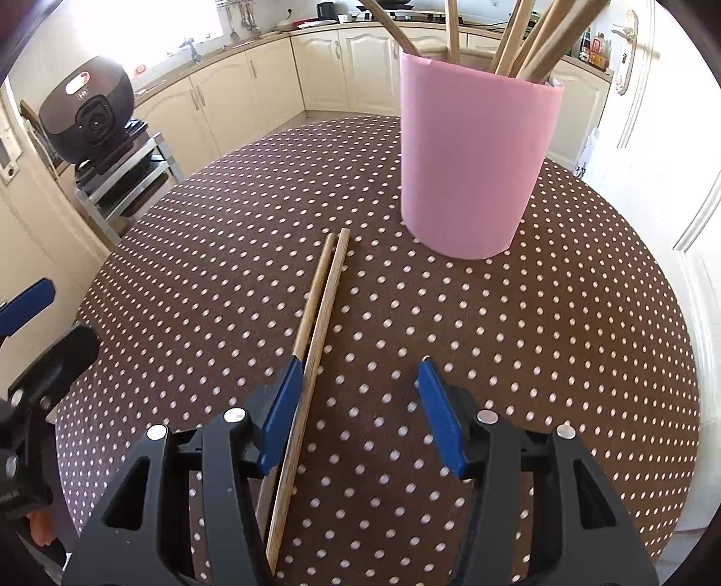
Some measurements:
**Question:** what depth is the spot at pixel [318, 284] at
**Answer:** 14.3 centimetres.

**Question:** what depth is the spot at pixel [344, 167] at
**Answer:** 20.3 centimetres.

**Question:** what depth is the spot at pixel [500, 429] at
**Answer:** 6.7 centimetres.

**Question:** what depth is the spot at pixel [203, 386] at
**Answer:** 12.2 centimetres.

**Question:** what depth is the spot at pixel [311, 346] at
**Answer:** 12.5 centimetres.

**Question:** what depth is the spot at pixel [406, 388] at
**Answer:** 11.6 centimetres.

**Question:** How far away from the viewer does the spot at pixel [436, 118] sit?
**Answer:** 9.5 centimetres.

